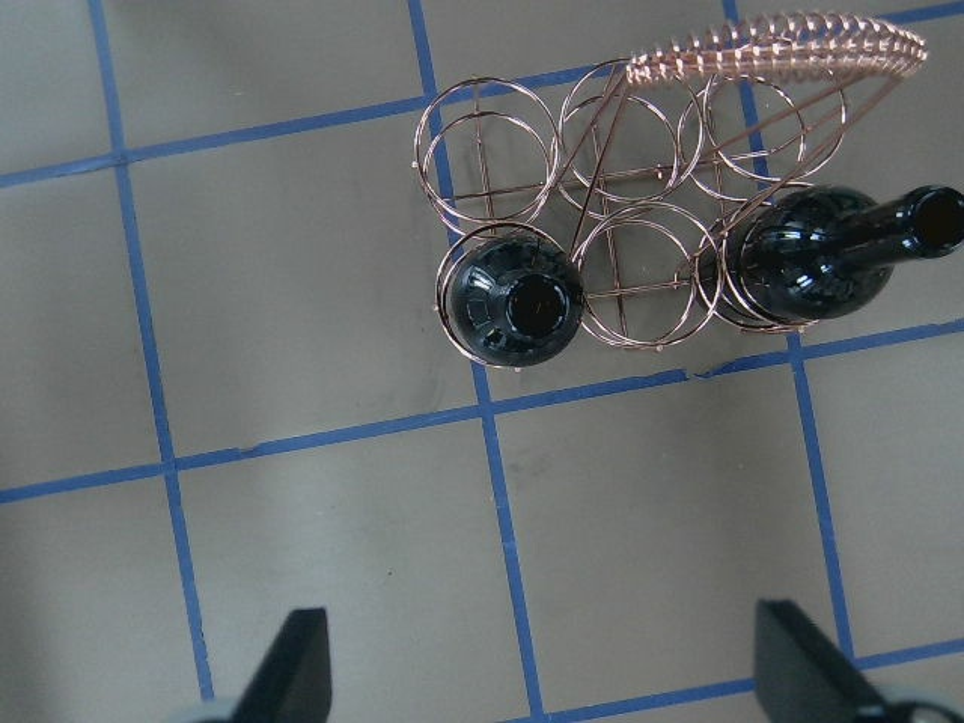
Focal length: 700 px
Figure out whether the basket at (633, 198) lies left or right of the hand.

right

How far must you still advance to be level with the basket at (633, 198) (cm)? Just the number.

39.0

